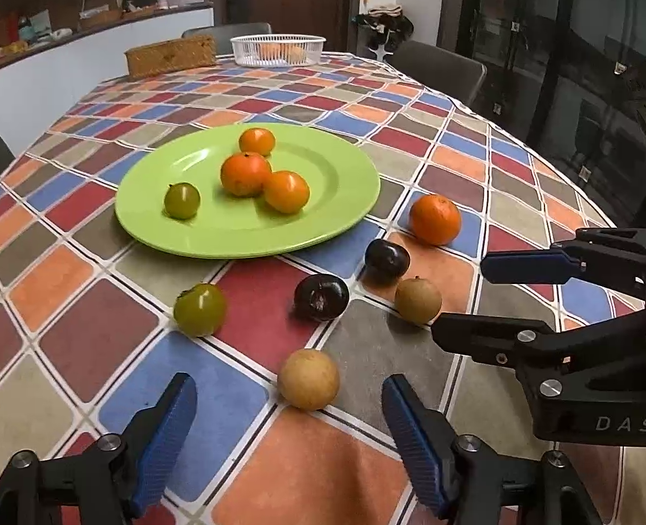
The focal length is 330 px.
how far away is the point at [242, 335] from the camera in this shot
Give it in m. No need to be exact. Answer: Roughly 0.17 m from the viewpoint.
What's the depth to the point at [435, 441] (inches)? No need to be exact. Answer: It's roughly 3 in from the lens.
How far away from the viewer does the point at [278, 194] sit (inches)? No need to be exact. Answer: Somewhere near 9 in.
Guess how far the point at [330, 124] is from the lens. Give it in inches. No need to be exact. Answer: The depth is 16 in.
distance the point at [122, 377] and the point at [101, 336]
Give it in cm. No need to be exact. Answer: Roughly 3 cm in a straight line.
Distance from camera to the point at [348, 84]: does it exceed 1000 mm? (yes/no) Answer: No
